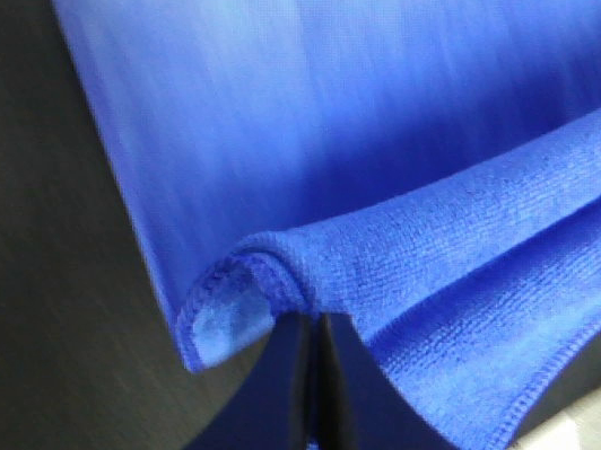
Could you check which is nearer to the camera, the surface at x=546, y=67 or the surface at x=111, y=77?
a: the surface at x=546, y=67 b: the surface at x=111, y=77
b
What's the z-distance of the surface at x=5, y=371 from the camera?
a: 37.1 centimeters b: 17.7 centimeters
b
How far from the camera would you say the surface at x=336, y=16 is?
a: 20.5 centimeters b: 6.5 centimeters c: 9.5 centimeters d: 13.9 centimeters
a
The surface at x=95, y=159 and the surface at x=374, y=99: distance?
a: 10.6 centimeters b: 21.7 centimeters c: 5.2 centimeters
a
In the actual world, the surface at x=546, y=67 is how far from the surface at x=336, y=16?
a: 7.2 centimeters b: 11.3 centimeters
b
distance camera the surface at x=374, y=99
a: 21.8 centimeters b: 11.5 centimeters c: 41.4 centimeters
a
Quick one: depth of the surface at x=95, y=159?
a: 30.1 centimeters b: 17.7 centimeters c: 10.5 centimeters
b
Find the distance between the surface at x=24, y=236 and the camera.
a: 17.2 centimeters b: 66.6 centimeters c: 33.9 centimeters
a
